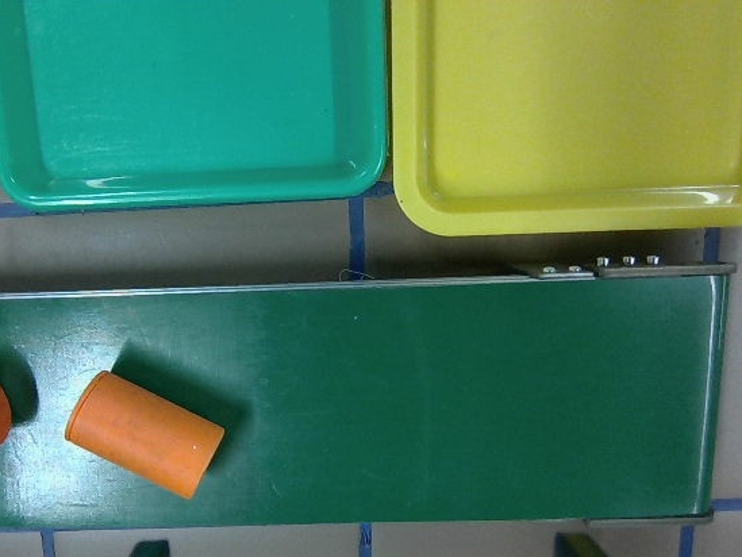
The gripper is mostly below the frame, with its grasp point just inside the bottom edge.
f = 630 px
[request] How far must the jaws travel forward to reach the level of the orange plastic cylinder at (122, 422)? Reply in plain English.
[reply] The fingertips would come level with the orange plastic cylinder at (122, 422) after a forward move of 200mm.
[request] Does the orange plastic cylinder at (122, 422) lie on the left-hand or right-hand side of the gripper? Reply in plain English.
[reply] To grasp the orange plastic cylinder at (122, 422), the jaws have to slide left.
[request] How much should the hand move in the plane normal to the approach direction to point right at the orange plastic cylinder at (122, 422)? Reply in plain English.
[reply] Aligning the claw with the orange plastic cylinder at (122, 422) in the tool frame takes 122mm left and 21mm down.
